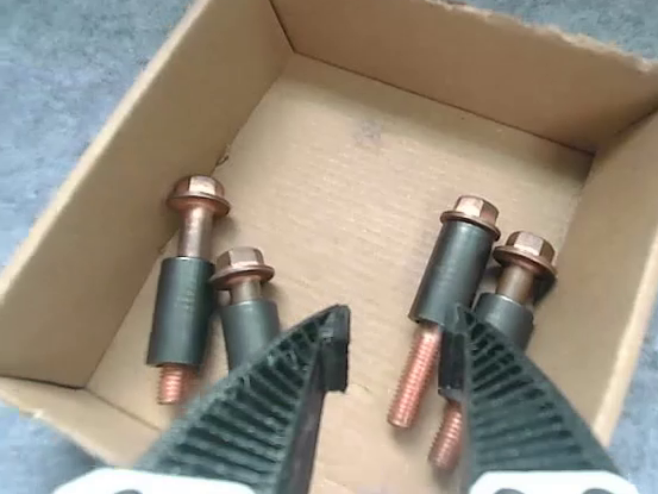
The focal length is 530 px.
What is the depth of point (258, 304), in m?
0.170
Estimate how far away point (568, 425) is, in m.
0.086
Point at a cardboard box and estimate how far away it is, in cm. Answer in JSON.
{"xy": [350, 99], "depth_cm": 21.3}
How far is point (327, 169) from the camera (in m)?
0.202
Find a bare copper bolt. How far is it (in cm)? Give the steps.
Location: (242, 271)
Endpoints: (222, 253), (261, 293)
Size in pixels = √((261 - 222)² + (293 - 253)²) = 56 px
True size ≈ 1.8 cm
Distance from the camera = focal length × true size / size in pixels = 530 × 1.8 / 56 = 17.0 cm
